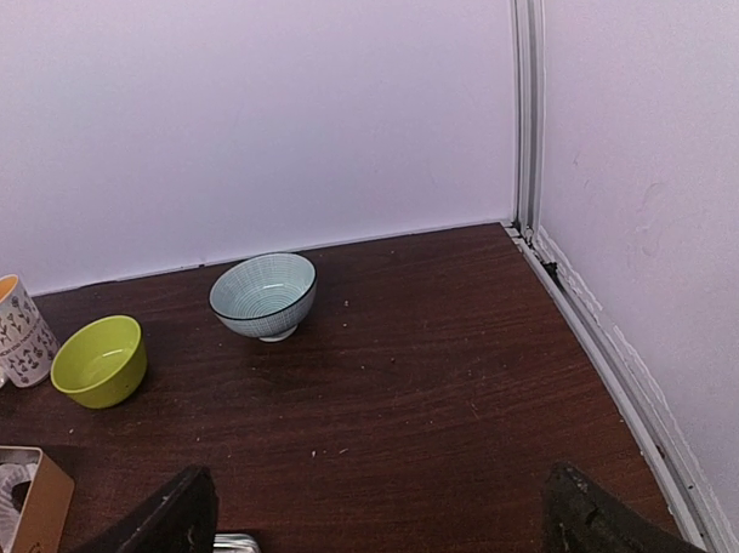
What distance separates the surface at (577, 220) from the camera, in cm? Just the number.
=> 44.3
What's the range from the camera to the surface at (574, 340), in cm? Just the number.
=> 35.5
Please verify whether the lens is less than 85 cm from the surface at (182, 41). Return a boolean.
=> true
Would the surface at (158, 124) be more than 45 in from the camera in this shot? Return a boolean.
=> false
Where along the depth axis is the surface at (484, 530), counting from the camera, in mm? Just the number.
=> 228
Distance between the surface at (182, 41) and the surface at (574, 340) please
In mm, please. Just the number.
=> 552
